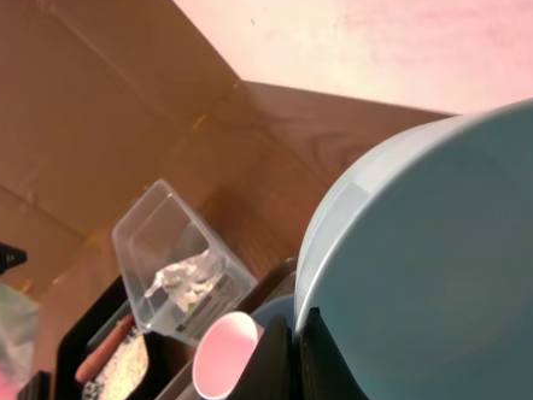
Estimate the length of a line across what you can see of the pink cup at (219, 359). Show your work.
Actual size: about 7.7 cm
Endpoints: (201, 395), (244, 313)
Size in pixels = sqrt((244 - 201)^2 + (395 - 313)^2) = 93 px
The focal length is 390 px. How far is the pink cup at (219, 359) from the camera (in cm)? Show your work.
Depth = focal length * actual size / size in pixels = 390 * 7.7 / 93 = 32.3 cm
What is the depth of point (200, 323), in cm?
47.1
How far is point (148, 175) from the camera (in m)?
1.068
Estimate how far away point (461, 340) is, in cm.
14.9
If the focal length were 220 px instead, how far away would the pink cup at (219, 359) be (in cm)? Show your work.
Depth = focal length * actual size / size in pixels = 220 * 7.7 / 93 = 18.2 cm
